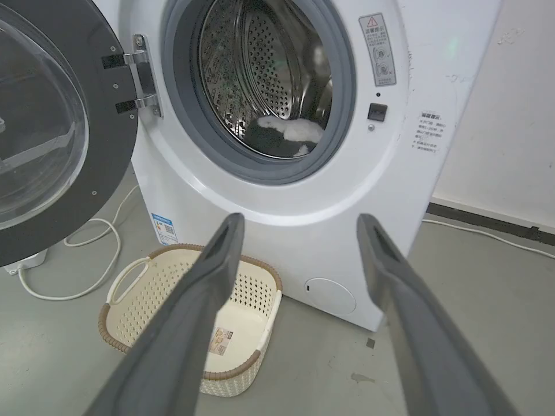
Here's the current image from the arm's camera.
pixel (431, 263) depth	78 centimeters
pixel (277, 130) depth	64 centimeters
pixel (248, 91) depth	73 centimeters
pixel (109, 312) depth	51 centimeters
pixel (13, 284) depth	74 centimeters
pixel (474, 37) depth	27 centimeters
